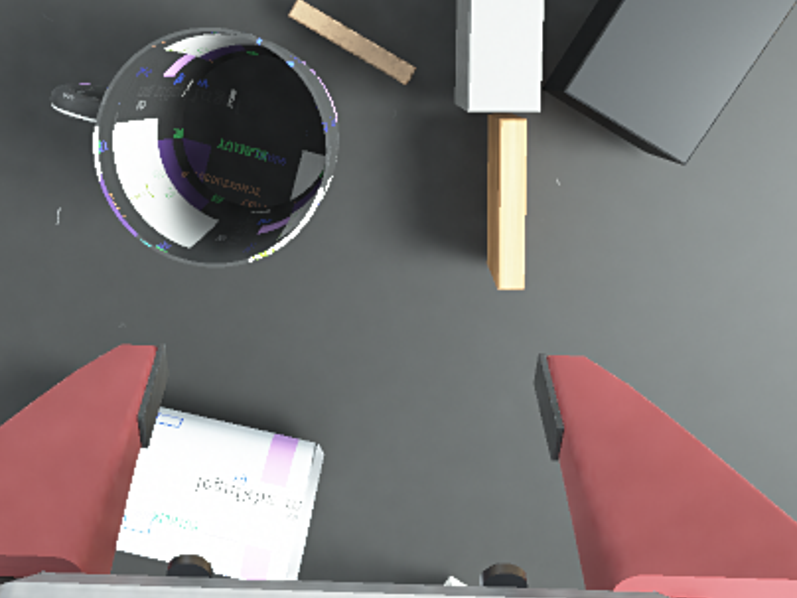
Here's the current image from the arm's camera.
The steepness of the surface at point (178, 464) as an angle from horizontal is 43°.
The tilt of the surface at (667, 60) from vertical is 90°.
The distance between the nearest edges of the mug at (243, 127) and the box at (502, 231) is 0.065 m.
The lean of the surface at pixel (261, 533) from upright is 82°.
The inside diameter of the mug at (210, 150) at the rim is 0.082 m.
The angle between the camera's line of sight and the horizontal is 76°.
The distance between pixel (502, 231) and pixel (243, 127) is 0.130 m.
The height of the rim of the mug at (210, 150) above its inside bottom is 0.100 m.
